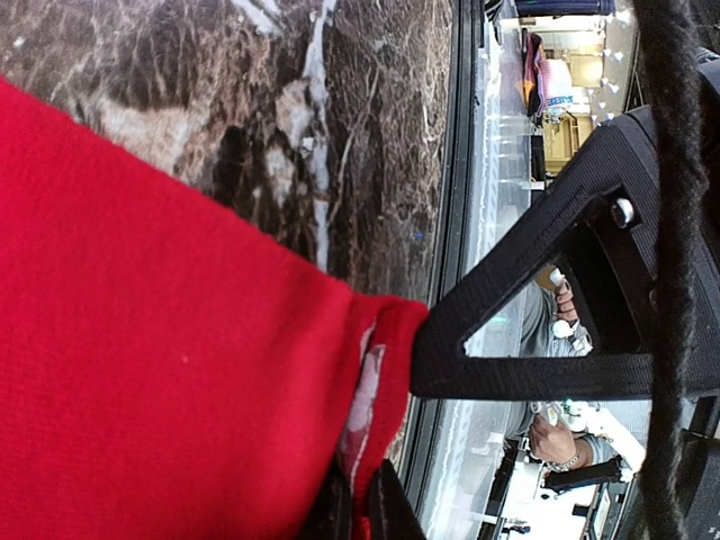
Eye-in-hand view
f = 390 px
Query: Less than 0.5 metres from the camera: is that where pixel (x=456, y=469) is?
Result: yes
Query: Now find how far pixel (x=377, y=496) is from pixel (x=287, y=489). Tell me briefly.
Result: Estimated: 0.018 metres.
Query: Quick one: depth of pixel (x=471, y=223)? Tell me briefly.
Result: Looks like 0.212 metres.
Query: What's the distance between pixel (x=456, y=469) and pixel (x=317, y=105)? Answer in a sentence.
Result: I get 0.240 metres.
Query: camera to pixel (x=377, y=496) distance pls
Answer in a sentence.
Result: I'd estimate 0.069 metres.
